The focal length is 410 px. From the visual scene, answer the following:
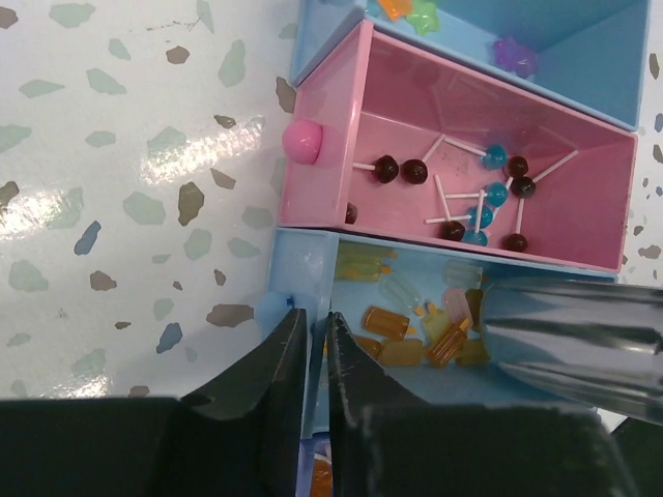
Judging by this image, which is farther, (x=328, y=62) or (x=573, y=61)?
(x=573, y=61)

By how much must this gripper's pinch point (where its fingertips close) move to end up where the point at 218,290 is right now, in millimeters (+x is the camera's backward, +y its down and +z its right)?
(-52, -5, -51)

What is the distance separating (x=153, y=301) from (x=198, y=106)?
0.10 metres

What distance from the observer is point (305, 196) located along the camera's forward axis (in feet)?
0.58

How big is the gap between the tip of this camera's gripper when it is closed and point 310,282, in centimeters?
1.4

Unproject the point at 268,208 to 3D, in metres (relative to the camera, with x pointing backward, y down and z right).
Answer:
(-0.208, -0.022, -0.036)

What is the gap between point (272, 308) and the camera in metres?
0.17

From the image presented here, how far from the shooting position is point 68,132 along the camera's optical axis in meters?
0.17

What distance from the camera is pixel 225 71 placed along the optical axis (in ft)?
0.64

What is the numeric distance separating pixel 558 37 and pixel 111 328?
300 millimetres

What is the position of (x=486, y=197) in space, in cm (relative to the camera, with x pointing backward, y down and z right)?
(-25.0, -3.4, 9.2)

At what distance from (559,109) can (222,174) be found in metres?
0.16

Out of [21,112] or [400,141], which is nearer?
[21,112]

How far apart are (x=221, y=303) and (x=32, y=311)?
7.8cm

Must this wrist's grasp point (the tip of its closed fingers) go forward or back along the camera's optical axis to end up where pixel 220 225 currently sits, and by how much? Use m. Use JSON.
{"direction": "forward", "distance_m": 0.050}

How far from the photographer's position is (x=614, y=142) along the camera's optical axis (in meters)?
0.21

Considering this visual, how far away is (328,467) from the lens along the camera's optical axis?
0.22 m

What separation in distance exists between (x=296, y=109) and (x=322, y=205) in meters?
0.08

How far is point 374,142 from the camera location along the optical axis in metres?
0.22

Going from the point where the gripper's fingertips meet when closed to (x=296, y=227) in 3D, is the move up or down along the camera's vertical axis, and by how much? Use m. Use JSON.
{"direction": "up", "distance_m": 0.035}

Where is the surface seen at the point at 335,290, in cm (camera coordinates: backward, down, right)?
(-21.8, 2.1, -0.2)

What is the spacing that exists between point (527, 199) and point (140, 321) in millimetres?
238

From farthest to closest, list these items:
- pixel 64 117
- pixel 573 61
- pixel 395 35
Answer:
pixel 573 61 > pixel 64 117 > pixel 395 35

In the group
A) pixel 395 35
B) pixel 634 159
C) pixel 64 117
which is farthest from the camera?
pixel 634 159

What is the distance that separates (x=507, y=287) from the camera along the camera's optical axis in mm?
226

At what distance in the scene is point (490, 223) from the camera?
257 millimetres
